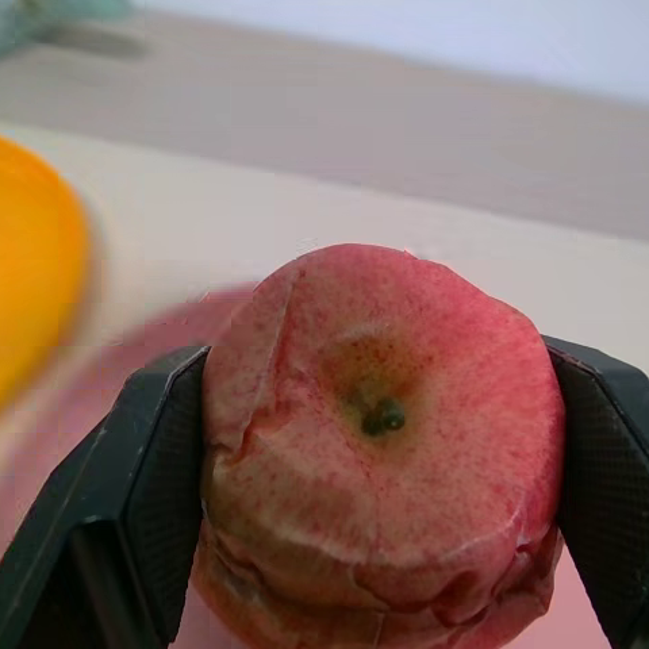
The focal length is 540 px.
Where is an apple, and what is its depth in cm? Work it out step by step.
Pixel: (386, 406)
Opposite edges: (206, 445), (562, 450)
Size in pixels = sqrt((562 - 206)^2 + (450 - 445)^2) = 356 px
Real size: about 5.1 cm
Depth = focal length * real size / size in pixels = 540 * 5.1 / 356 = 7.7 cm
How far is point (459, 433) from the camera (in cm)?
7.3
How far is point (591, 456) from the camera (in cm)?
7.2
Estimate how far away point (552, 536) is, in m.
0.08
